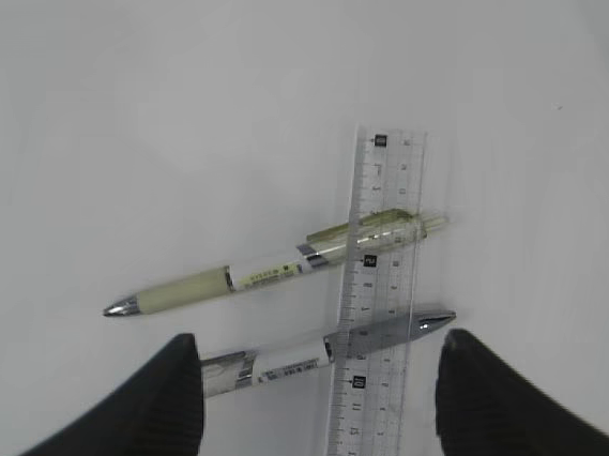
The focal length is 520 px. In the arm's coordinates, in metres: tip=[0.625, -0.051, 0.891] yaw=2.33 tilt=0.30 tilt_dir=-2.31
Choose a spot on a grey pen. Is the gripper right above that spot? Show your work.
Grey pen: at (331, 347)
Going straight down, the gripper lands at: (318, 267)
Gap right in the picture ≈ 0.005 m
Gap up in the picture ≈ -0.034 m
Picture right, in the arm's axes = (cos(yaw), sin(yaw)) = (cos(2.33), sin(2.33)) = (-0.688, 0.725)
Picture up, in the arm's axes = (-sin(yaw), cos(yaw)) = (-0.725, -0.688)
Move = gap right × picture right + gap up × picture up = 0.005 × (-0.688, 0.725) + (-0.034) × (-0.725, -0.688) = (0.021, 0.027) m
Goal = tip + move = (0.625, -0.051) + (0.021, 0.027) = (0.646, -0.024) m
Length of the move = √(0.021² + 0.027²) = 0.034 m
Lined up (within 0.02 m)? 0.034 ≥ 0.02, so no
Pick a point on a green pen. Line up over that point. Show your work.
Green pen: at (272, 268)
Going straight down, the gripper lands at: (318, 267)
Gap right in the picture ≈ -0.020 m
Gap up in the picture ≈ -0.001 m
Picture right, in the arm's axes = (cos(yaw), sin(yaw)) = (cos(2.33), sin(2.33)) = (-0.688, 0.725)
Picture up, in the arm's axes = (-sin(yaw), cos(yaw)) = (-0.725, -0.688)
Move = gap right × picture right + gap up × picture up = -0.020 × (-0.688, 0.725) + (-0.001) × (-0.725, -0.688) = (0.014, -0.014) m
Goal = tip + move = (0.625, -0.051) + (0.014, -0.014) = (0.639, -0.065) m
Length of the move = √(0.014² + (-0.014)²) = 0.01980 m
Lined up already (within 0.02 m)? 0.01980 < 0.02, so yes
